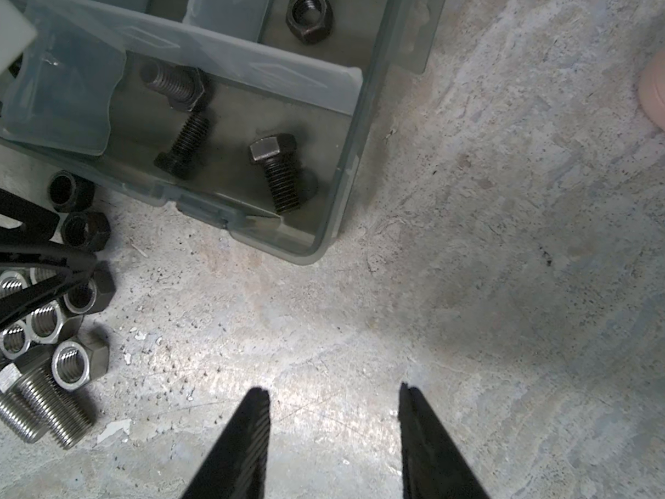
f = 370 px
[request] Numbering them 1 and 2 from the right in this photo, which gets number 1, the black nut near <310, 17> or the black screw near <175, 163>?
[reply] The black nut.
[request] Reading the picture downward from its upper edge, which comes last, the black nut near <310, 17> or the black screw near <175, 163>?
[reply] The black screw.
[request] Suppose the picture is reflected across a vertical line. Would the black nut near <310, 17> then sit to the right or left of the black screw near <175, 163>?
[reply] Left.
